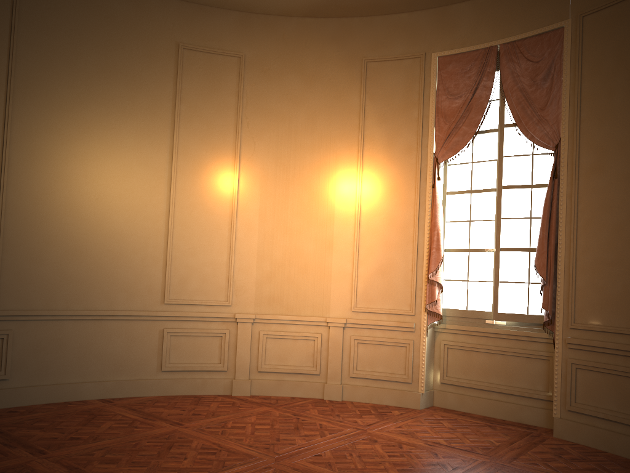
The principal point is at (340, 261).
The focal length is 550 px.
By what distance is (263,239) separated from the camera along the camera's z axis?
6075mm

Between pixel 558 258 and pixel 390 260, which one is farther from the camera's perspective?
pixel 390 260

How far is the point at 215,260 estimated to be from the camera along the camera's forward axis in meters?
5.99

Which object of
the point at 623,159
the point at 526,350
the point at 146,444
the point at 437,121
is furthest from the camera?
the point at 437,121

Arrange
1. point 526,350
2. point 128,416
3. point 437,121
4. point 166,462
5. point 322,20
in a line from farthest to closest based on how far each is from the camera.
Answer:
point 322,20, point 437,121, point 526,350, point 128,416, point 166,462

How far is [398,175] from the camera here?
5913mm

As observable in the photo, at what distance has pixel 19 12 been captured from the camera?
505 centimetres

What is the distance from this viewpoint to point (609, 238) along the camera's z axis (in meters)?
4.56

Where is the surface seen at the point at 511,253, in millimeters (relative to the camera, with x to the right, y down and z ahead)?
(1688, -82, 5374)

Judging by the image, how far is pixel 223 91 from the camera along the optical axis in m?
6.06

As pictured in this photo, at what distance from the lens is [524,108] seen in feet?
17.2

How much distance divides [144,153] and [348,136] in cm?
220

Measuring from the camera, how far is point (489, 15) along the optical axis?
5.54 m

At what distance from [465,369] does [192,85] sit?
4.23 metres

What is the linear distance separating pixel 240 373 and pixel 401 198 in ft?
8.48

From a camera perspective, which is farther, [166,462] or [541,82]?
[541,82]

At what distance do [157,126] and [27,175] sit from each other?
1.36m

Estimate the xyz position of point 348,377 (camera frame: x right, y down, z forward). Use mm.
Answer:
(91, 1260, 5958)

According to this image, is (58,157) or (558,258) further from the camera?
(58,157)

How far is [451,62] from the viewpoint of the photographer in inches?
225

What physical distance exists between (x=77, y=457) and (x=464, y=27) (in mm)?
5256

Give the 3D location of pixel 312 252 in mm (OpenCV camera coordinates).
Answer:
(-312, -106, 6077)

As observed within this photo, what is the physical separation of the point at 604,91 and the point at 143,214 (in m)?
4.56
